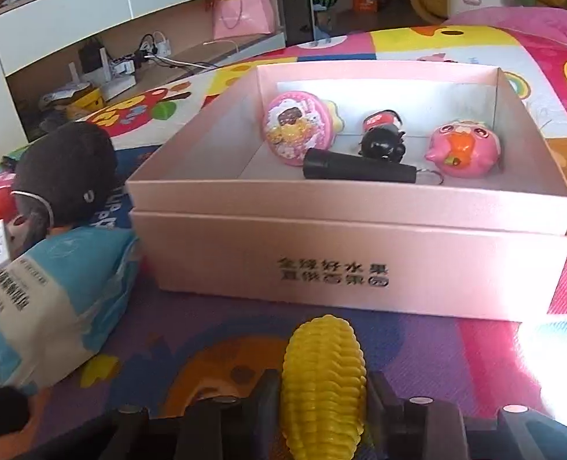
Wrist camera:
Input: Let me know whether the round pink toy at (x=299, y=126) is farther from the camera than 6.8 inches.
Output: Yes.
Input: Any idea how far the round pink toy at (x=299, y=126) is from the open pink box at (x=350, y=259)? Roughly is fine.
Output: It's about 6 inches.
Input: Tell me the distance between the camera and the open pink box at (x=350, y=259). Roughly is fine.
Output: About 7 inches from the camera.
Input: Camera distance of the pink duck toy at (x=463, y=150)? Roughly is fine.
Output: 10 inches, roughly.
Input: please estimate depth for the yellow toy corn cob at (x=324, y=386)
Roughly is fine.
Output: About 5 inches.
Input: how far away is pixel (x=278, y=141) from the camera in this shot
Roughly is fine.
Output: That's 12 inches.
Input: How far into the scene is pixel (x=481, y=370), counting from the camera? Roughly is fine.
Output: Close to 6 inches.
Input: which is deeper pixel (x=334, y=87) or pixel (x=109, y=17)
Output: Pixel (x=109, y=17) sits farther back.
